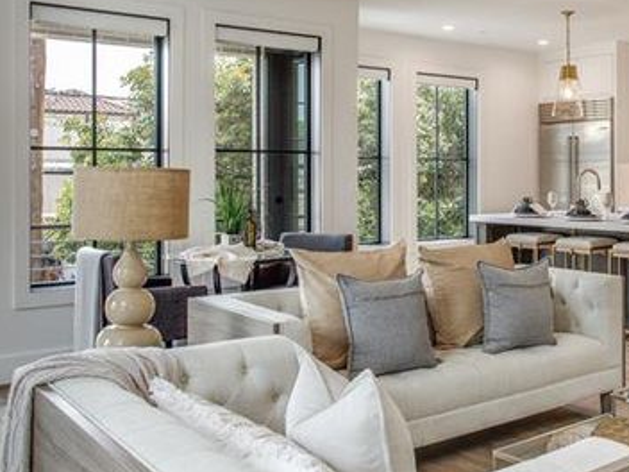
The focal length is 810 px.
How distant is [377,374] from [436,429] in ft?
1.08

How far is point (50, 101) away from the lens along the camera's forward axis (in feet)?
18.1

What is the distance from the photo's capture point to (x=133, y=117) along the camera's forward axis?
577 cm

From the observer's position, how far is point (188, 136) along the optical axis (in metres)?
5.79

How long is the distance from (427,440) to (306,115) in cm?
357

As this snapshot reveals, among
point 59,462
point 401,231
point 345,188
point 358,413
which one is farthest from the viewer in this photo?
point 401,231

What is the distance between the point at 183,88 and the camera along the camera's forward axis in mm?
5740

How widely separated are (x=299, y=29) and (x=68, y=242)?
7.28ft

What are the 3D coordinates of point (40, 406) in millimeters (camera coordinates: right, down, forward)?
(-668, 420, 2241)

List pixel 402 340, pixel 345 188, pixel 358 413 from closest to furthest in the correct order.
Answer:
pixel 358 413 → pixel 402 340 → pixel 345 188

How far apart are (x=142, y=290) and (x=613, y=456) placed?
6.31 feet

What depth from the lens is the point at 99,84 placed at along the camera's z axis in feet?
18.5

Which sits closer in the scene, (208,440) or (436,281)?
(208,440)

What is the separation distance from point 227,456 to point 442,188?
23.4ft

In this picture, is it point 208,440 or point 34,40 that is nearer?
point 208,440

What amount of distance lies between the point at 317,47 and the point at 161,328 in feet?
8.82

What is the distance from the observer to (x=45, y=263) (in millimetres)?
5575

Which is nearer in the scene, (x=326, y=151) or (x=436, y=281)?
(x=436, y=281)

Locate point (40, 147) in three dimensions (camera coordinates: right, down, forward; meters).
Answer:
(-1.69, -0.58, 5.50)

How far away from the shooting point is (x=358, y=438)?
5.47 ft

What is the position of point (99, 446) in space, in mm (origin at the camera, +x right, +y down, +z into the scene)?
(-423, 422, 1806)

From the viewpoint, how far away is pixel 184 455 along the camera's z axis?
1.60 m

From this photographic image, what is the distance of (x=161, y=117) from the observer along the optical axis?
19.0ft
